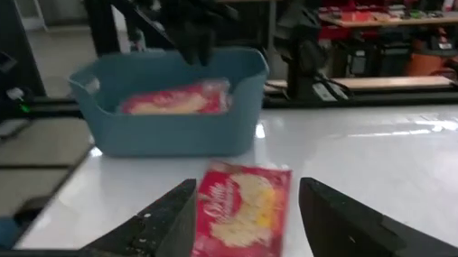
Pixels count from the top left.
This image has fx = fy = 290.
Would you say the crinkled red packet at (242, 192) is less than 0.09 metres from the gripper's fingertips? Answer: No
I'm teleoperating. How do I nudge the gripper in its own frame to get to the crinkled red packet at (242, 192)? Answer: Right by 0.015 metres, then down by 0.112 metres, then forward by 0.184 metres
